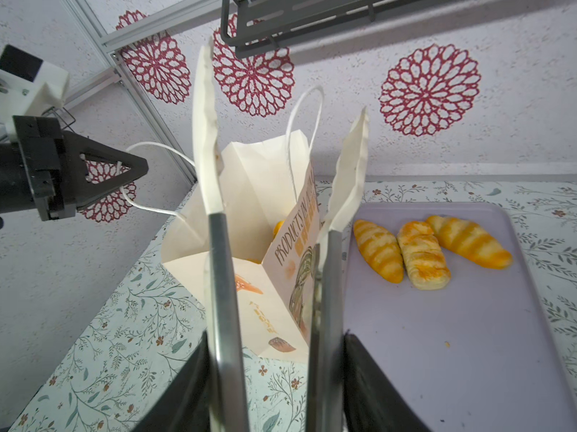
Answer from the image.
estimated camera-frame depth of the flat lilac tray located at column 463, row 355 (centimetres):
34.1
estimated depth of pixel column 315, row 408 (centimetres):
7.6
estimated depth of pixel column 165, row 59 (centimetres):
60.3
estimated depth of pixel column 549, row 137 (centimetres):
46.5
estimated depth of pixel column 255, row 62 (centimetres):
53.8
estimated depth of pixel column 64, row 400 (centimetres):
46.9
